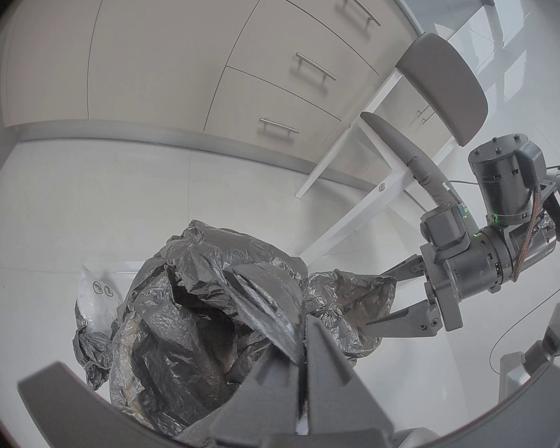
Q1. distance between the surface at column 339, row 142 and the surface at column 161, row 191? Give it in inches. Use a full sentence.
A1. Going straight from the surface at column 339, row 142 to the surface at column 161, row 191 covers 22.3 inches.

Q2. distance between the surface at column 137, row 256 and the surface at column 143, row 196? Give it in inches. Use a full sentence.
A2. Going straight from the surface at column 137, row 256 to the surface at column 143, row 196 covers 6.8 inches.

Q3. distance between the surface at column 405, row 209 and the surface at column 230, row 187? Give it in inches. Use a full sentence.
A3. Going straight from the surface at column 405, row 209 to the surface at column 230, row 187 covers 20.6 inches.

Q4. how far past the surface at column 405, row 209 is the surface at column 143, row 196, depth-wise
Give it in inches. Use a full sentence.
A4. Along the optical axis, the surface at column 143, row 196 lies beyond the surface at column 405, row 209 by 6.0 inches.

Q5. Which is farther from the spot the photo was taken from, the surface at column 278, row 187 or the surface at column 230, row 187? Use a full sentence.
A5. Of the surface at column 278, row 187 and the surface at column 230, row 187, the camera is farther from the surface at column 278, row 187.

